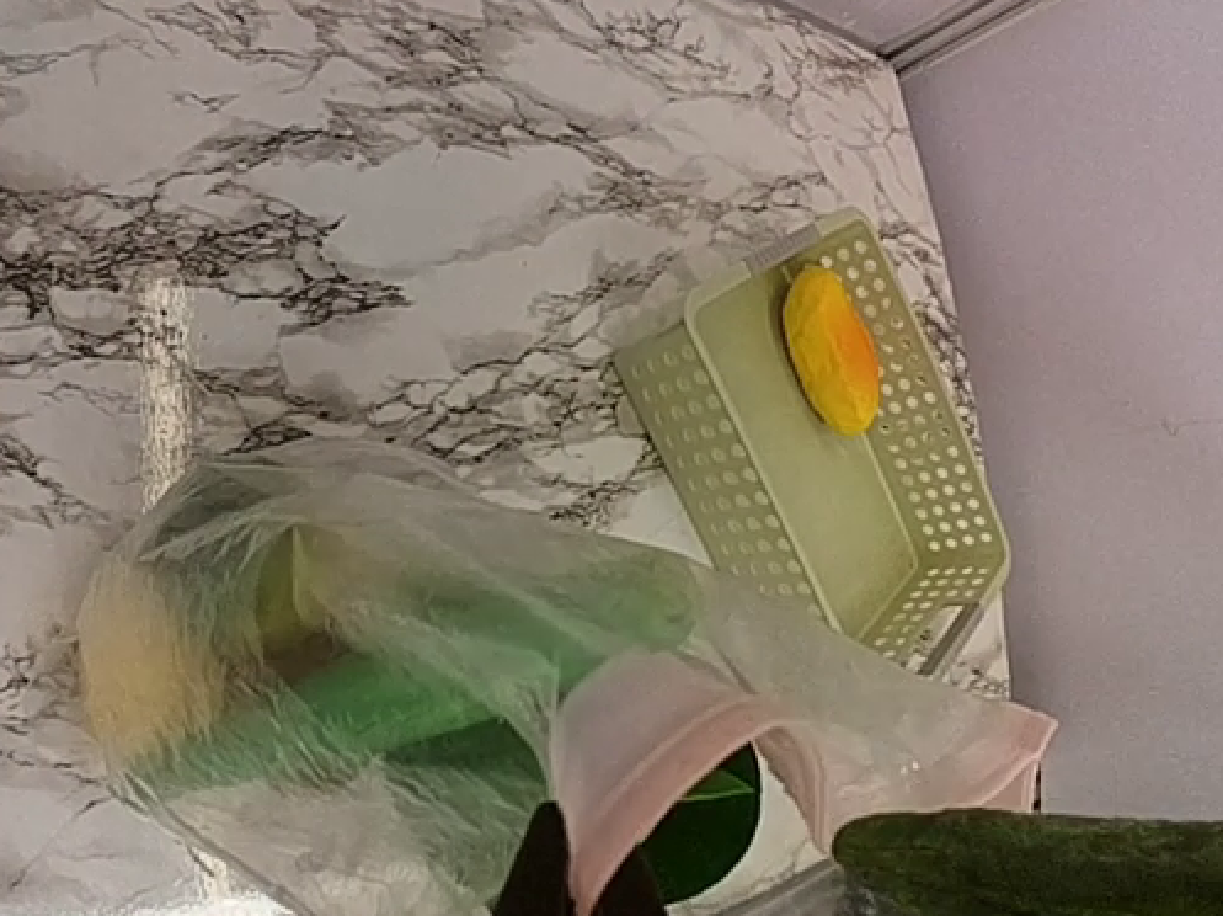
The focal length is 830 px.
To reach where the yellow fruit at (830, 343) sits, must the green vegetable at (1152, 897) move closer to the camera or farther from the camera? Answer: Farther
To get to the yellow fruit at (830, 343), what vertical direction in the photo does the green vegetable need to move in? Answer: Up
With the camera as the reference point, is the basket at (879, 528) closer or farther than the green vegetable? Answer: Farther
